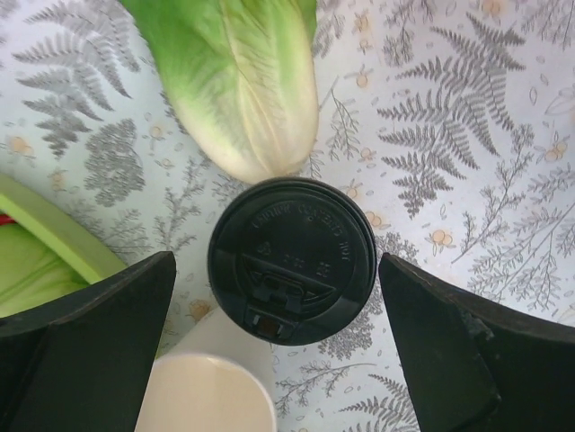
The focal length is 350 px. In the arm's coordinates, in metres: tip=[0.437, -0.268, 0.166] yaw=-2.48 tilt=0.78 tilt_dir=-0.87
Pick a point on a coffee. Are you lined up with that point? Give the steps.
Coffee: at (293, 243)
Going straight down, the gripper lands at: (280, 250)
Offset right in the image: about 0.007 m
Offset up in the image: about 0.004 m
Image right, in the arm's axes = (cos(yaw), sin(yaw)) = (cos(-2.48), sin(-2.48)) = (-0.789, -0.614)
Image up, in the arm's axes = (-sin(yaw), cos(yaw)) = (0.614, -0.789)
Move = offset right * image right + offset up * image up = 0.007 * (-0.789, -0.614) + 0.004 * (0.614, -0.789) = (-0.003, -0.007) m
New position = tip + move = (0.437, -0.268) + (-0.003, -0.007) = (0.434, -0.275) m
Distance to move = sqrt((-0.003)^2 + (-0.007)^2) = 0.008 m
Lined up (within 0.02 m)? 0.008 < 0.02, so yes
